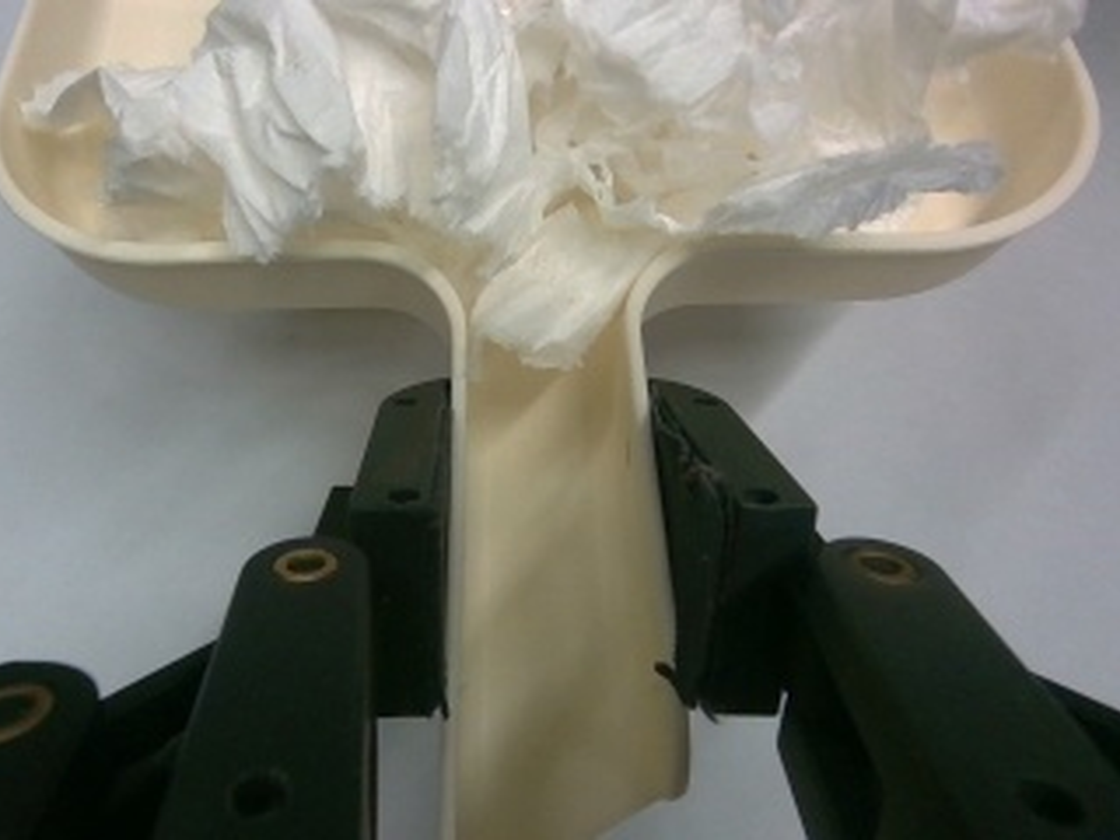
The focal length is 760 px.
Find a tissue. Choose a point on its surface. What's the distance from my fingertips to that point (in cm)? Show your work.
Where the fingertips would meet: at (541, 471), depth ≈ 11.4 cm
Tissue: at (544, 131), depth ≈ 9.9 cm
Forward = object depth - fingertip depth = 9.9 - 11.4 = -1.5 cm
Right of the fingertips ≈ -0.1 cm
Down from the fingertips ≈ -4.5 cm
Total distance = sqrt(forward^2 + right^2 + down^2) = sqrt((-1.5)^2 + (-0.1)^2 + (-4.5)^2) = 4.7 cm
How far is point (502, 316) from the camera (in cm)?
9.2
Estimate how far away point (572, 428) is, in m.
0.098
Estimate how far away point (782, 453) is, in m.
0.160
